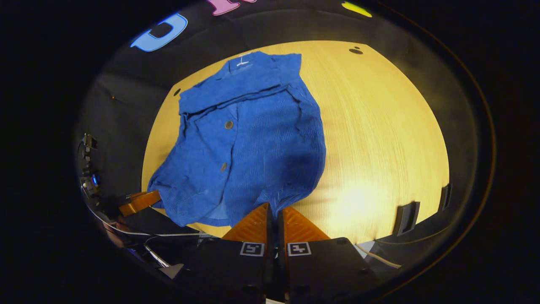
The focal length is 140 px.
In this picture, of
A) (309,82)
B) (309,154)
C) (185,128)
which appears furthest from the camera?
(185,128)

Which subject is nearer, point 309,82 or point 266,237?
point 266,237

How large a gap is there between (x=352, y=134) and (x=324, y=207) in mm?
149

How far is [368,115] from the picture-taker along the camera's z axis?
0.672ft

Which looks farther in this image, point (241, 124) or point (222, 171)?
point (241, 124)

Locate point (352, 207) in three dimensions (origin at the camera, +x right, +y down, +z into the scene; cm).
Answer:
(13.1, 9.5, 17.2)

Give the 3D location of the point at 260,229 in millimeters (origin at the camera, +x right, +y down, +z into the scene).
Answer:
(-8, 67, 94)

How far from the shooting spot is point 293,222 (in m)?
0.104

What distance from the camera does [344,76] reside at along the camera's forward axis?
9.82 inches

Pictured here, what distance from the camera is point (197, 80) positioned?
0.477 metres

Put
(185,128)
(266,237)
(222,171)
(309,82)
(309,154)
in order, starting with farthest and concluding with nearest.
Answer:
(185,128) > (309,82) > (222,171) > (309,154) > (266,237)

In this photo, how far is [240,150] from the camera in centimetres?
24.6

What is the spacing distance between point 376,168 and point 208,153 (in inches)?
12.90

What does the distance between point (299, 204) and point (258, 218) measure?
0.108 meters

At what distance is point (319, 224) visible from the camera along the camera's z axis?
17.9cm

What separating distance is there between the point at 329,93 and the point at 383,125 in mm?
140

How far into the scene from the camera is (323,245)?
60 millimetres

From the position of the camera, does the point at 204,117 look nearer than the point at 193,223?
No

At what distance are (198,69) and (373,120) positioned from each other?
80.9 cm

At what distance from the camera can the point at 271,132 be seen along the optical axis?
0.246 m

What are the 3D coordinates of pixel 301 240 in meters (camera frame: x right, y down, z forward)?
(0.022, 0.068, 0.076)

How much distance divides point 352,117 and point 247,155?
21.8 centimetres

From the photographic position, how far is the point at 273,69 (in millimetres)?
309
